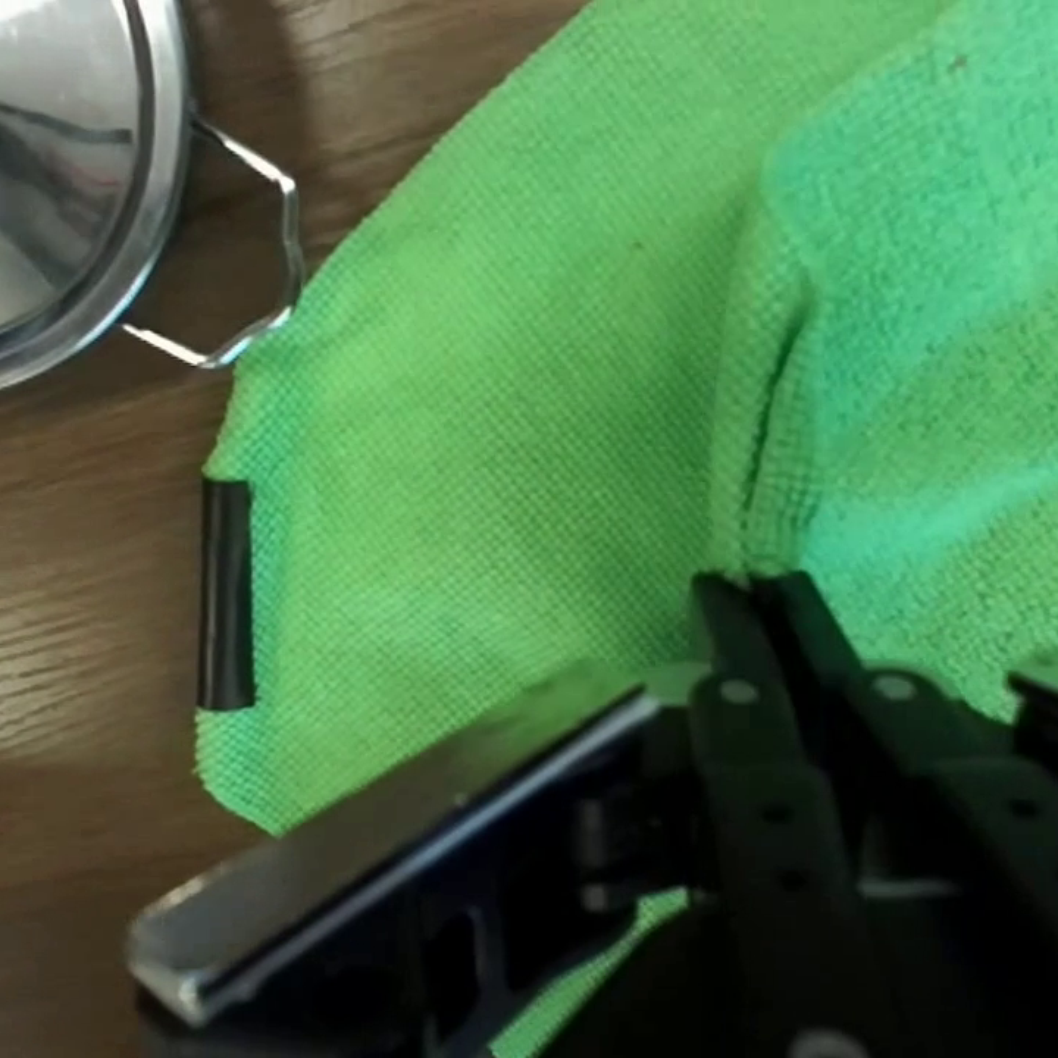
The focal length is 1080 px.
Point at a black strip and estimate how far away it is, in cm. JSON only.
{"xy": [228, 692], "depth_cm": 22.0}
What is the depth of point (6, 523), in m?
0.23
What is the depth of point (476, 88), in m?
0.20
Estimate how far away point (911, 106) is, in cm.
17.0
